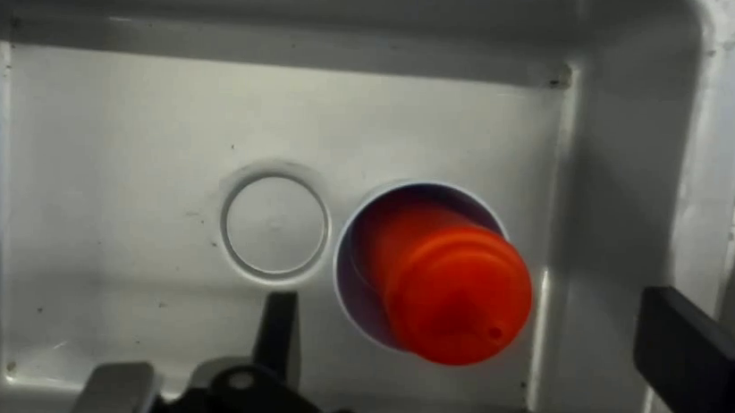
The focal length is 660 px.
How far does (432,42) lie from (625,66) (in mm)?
66

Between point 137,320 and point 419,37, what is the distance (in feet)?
0.50

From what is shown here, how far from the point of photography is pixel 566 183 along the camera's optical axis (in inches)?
9.48

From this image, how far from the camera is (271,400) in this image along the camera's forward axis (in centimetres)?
10.8

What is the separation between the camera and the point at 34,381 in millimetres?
256

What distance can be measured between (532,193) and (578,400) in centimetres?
7.5

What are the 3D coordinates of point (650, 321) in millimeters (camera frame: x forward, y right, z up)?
(155, 67, -27)

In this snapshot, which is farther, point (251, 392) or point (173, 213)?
point (173, 213)

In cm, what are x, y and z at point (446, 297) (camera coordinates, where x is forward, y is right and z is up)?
(14.8, 1.8, -2.1)

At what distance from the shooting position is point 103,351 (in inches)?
10.03

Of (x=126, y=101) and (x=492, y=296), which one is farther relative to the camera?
(x=126, y=101)

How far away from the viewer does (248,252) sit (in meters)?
0.25

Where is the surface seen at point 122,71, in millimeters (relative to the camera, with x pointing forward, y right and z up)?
(242, -90, 49)

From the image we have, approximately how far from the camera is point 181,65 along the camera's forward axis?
0.792ft

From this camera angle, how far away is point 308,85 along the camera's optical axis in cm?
24.1

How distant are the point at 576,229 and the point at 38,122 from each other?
200mm

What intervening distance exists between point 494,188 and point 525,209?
0.01 metres

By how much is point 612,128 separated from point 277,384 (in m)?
0.15

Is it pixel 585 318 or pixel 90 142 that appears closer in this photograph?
pixel 585 318

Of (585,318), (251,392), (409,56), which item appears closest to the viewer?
(251,392)

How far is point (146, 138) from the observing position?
9.62 inches

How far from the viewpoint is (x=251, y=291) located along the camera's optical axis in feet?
0.82

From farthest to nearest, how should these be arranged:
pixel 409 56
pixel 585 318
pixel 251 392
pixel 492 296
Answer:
pixel 409 56, pixel 585 318, pixel 492 296, pixel 251 392
